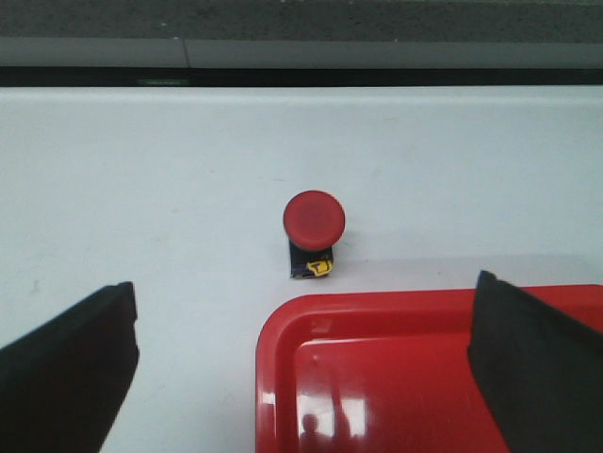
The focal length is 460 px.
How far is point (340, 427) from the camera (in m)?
0.301
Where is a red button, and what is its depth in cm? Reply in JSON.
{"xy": [315, 217], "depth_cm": 28.3}
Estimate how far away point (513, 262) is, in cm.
35.4
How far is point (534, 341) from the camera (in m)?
0.078
